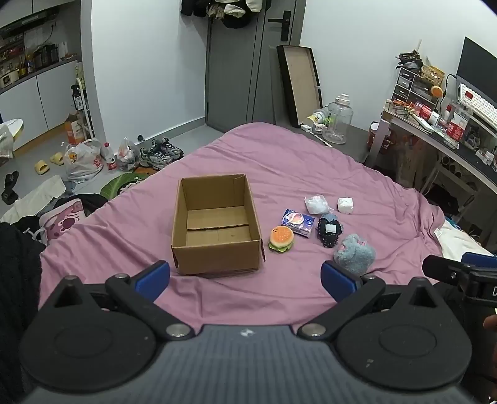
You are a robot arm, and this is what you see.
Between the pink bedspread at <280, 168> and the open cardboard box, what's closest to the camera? The open cardboard box.
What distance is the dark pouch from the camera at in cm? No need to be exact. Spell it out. Forty-nine centimetres.
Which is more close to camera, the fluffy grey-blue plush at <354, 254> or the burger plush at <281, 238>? The fluffy grey-blue plush.
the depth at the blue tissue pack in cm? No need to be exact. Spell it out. Fifty-one centimetres.
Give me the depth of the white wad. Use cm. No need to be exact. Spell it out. Fifty-seven centimetres.
